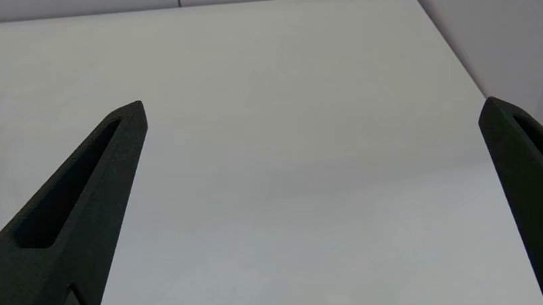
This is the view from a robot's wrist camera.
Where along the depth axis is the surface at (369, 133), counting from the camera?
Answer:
41.7 centimetres
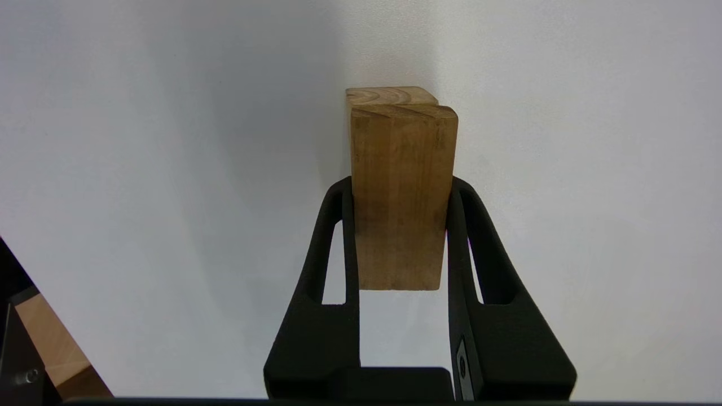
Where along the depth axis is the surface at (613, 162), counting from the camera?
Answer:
19.7 centimetres
